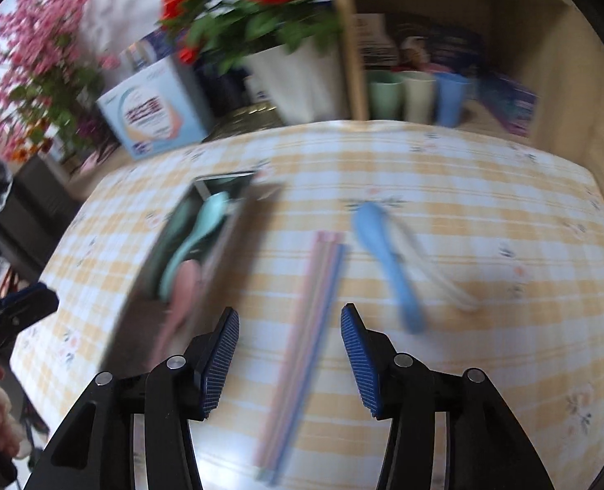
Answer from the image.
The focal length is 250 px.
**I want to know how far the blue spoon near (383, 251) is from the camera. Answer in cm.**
The blue spoon near (383, 251) sits about 22.4 centimeters away.

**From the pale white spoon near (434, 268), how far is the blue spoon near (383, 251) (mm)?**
Approximately 55 millimeters.

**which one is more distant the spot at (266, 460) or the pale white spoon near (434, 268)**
The pale white spoon near (434, 268) is further away.

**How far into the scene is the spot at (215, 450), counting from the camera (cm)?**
It's roughly 14.7 centimeters from the lens.

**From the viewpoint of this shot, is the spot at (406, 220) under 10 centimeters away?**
No

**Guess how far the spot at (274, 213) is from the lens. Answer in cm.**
Looks like 29.8 centimeters.

